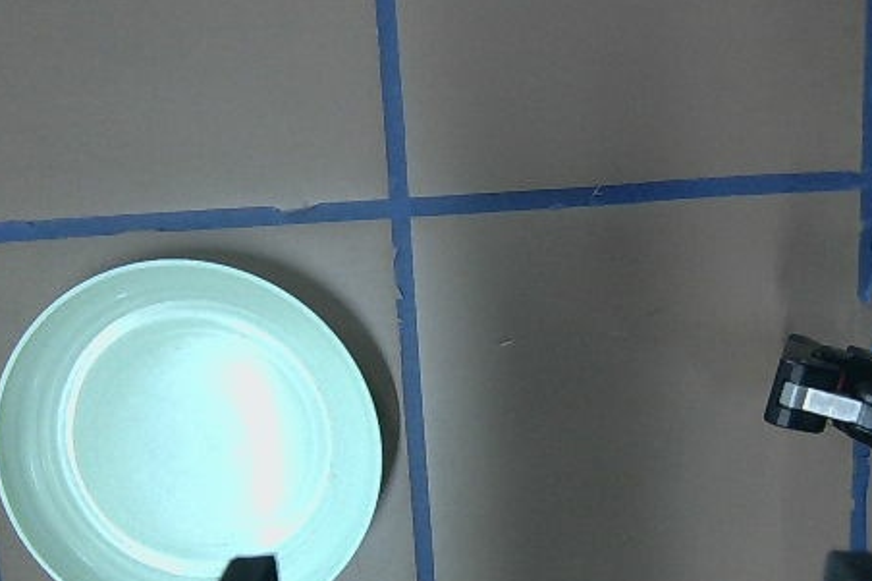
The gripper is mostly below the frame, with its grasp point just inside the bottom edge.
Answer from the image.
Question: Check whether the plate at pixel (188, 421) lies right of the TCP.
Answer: no

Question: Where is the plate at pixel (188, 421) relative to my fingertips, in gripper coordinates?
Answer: 17.5 centimeters left; 5.9 centimeters down; 30.7 centimeters forward

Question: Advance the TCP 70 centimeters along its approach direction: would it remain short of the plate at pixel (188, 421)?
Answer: no

